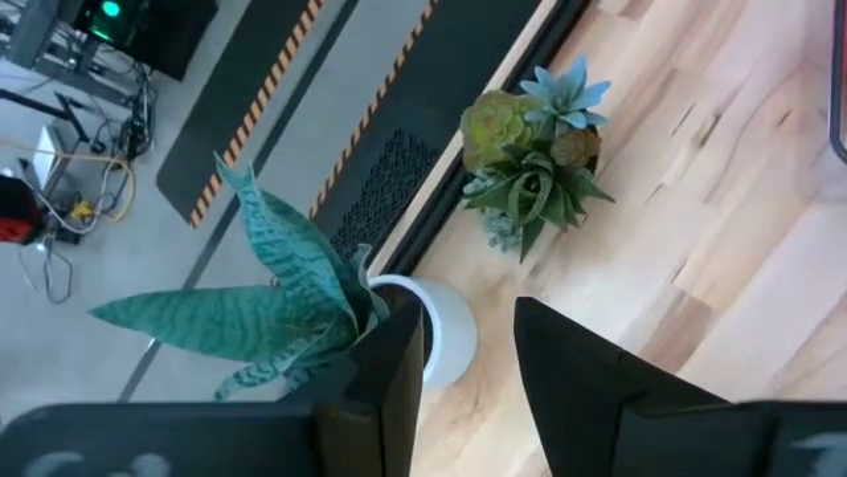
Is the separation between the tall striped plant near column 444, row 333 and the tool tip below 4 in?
No.
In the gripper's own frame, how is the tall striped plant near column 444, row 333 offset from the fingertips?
Right 0.1 in, down 4.7 in, forward 7.4 in.
